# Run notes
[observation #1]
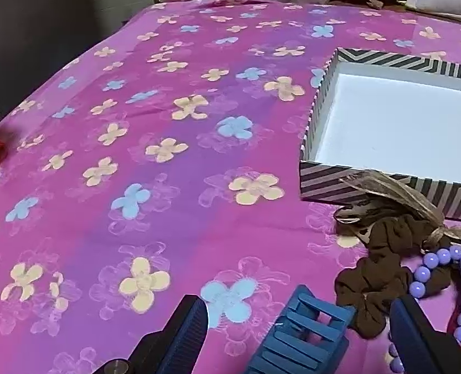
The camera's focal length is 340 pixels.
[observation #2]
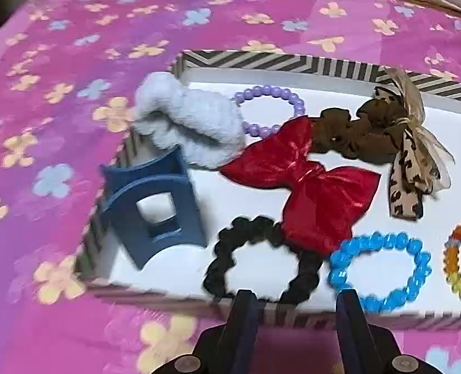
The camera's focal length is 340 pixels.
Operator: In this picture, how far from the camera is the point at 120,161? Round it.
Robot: Depth: 22 cm.
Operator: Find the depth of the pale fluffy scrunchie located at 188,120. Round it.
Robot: Approximately 22 cm.
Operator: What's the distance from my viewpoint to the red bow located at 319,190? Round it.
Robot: Roughly 20 cm from the viewpoint.
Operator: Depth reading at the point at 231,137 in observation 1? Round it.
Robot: It's about 33 cm away.
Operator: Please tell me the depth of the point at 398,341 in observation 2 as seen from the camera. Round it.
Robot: I'd say 16 cm.
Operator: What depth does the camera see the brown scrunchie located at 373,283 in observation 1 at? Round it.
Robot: 17 cm from the camera.
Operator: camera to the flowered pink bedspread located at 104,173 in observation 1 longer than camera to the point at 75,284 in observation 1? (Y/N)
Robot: Y
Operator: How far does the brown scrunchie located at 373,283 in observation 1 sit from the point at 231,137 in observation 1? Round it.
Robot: I'd say 20 cm.
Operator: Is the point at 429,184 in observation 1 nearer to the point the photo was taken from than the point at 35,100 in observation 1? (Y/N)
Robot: Y
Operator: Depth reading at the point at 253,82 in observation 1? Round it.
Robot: I'd say 41 cm.
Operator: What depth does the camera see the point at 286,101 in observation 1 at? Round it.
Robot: Somewhere near 36 cm.
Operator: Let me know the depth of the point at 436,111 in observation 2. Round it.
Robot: Roughly 28 cm from the viewpoint.
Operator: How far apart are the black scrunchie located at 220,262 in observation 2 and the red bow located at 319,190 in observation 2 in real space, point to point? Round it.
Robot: About 7 cm.
